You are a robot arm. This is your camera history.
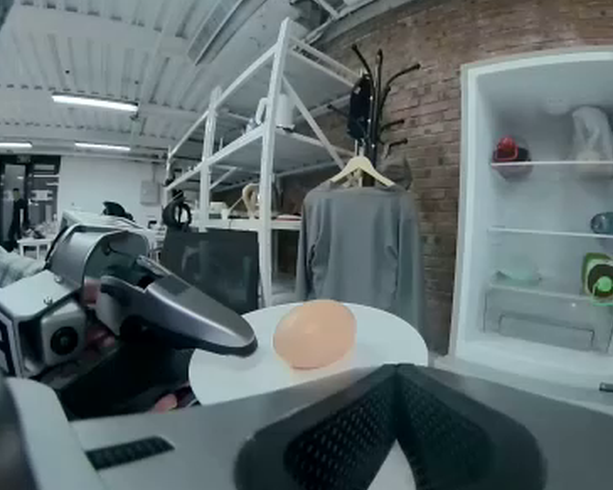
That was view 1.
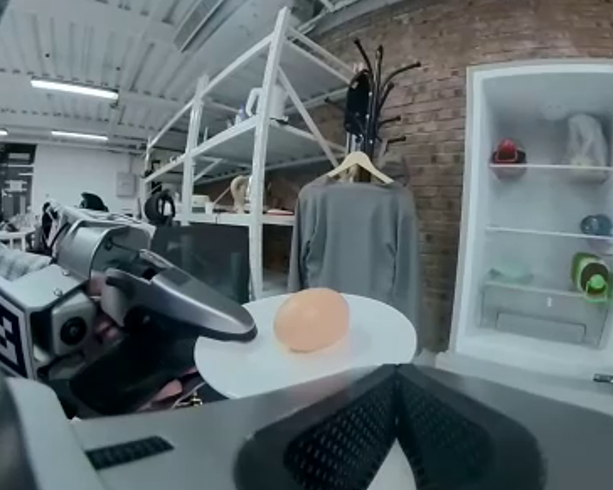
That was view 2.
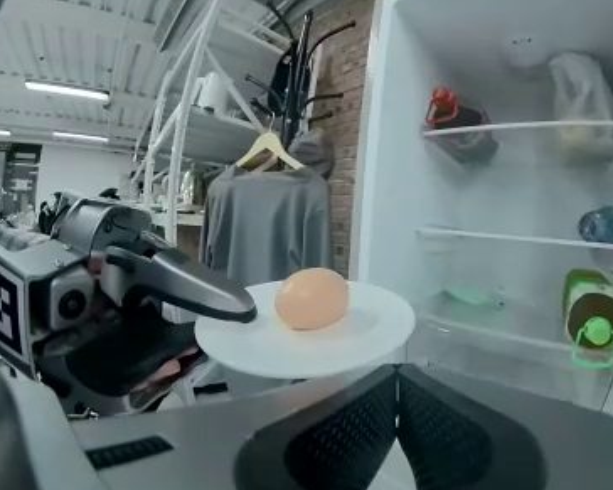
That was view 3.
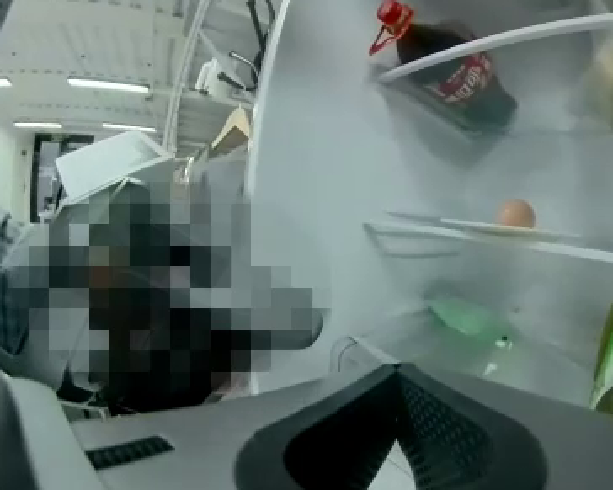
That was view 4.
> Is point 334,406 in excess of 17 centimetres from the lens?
No
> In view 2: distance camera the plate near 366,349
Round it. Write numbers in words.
Seventeen centimetres
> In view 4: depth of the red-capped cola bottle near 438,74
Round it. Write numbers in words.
Twenty-seven centimetres
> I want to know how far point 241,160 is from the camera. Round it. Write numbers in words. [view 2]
One hundred eighty-eight centimetres
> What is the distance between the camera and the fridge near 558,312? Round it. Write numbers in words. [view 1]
Forty-four centimetres
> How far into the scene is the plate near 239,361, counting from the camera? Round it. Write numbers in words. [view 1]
Sixteen centimetres
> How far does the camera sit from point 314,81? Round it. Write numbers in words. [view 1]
One hundred forty-five centimetres
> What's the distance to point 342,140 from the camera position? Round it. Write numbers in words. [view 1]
One hundred seventy centimetres
